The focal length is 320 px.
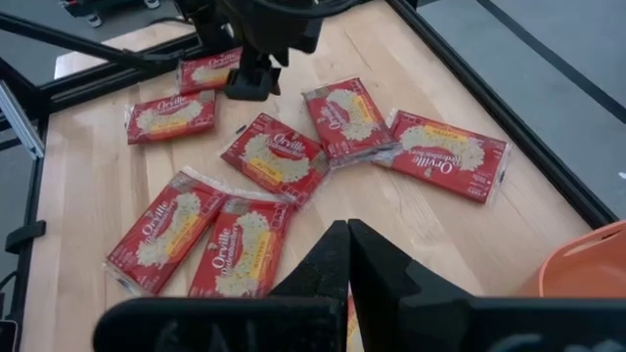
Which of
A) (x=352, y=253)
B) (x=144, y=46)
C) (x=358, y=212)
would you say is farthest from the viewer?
(x=144, y=46)

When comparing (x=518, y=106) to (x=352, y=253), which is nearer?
(x=352, y=253)

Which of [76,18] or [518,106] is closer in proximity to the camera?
[518,106]

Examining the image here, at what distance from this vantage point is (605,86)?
149.0 cm

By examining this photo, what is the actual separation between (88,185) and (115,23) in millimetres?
2320

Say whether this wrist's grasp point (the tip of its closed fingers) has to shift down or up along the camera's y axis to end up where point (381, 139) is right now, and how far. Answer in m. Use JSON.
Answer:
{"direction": "up", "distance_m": 0.075}

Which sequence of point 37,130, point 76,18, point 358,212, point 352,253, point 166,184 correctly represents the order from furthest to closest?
point 76,18
point 37,130
point 166,184
point 358,212
point 352,253

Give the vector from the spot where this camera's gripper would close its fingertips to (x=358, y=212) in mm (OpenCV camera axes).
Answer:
(49, 28, 319)

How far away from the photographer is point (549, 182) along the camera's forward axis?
1.354 ft

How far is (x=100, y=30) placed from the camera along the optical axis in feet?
7.272

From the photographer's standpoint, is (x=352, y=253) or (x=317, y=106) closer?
(x=352, y=253)

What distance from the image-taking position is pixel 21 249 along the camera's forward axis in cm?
46.7

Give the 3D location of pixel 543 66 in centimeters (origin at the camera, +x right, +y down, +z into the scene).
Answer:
(117.4, -57.3, 160.4)

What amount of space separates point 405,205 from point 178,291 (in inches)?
12.50

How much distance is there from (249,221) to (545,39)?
2.019 m

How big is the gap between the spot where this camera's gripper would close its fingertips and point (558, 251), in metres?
0.255

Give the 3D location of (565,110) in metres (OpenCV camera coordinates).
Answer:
(1.170, -0.320, 1.456)

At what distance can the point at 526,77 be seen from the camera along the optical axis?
1.584 metres

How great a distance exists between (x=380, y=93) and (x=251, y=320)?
531mm

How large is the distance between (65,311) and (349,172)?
16.71 inches

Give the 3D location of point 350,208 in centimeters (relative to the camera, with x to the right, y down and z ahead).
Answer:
(4.9, 4.1, 43.3)

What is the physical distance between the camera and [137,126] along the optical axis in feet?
1.749

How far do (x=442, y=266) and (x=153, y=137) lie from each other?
47.6 cm

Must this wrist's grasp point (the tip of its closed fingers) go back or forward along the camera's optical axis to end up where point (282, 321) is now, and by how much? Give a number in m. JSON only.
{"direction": "back", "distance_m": 0.074}

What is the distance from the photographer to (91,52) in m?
0.549

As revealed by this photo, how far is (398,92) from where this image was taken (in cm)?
52.5

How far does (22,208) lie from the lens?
0.515m
